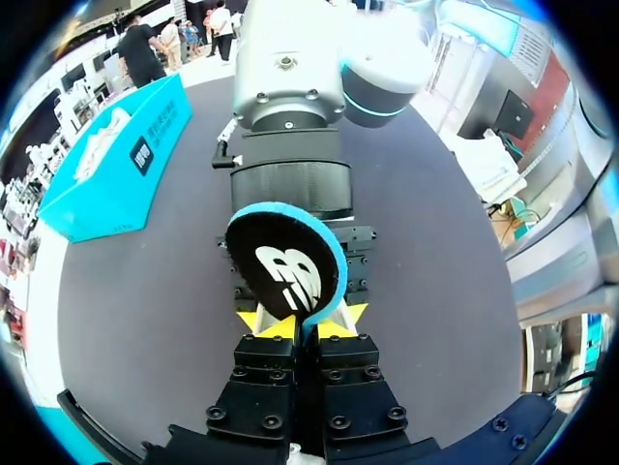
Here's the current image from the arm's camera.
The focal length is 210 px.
[INFO] depth at the insole seen at (286, 271): 10.3 cm
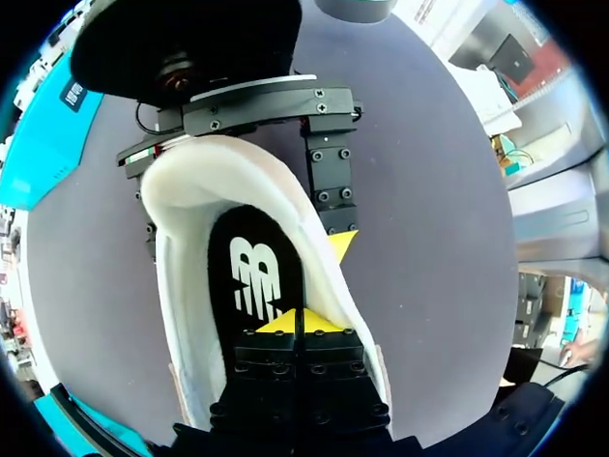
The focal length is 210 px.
[INFO] depth at the black insole seen at (252, 275): 11.5 cm
